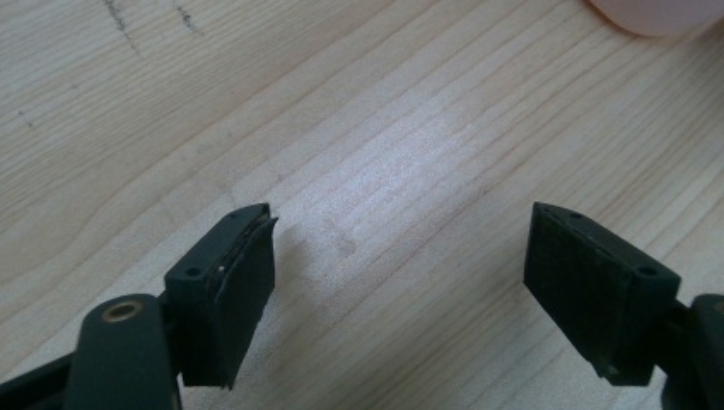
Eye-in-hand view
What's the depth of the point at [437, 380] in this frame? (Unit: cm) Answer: Close to 10.7 cm.
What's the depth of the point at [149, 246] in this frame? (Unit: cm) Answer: Close to 11.6 cm.
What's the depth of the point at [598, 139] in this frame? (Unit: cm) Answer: Close to 12.4 cm.
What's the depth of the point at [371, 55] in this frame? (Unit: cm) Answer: Close to 13.2 cm.
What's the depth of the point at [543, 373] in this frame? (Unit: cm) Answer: Close to 10.7 cm.
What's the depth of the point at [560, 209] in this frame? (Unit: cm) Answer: Close to 8.6 cm.
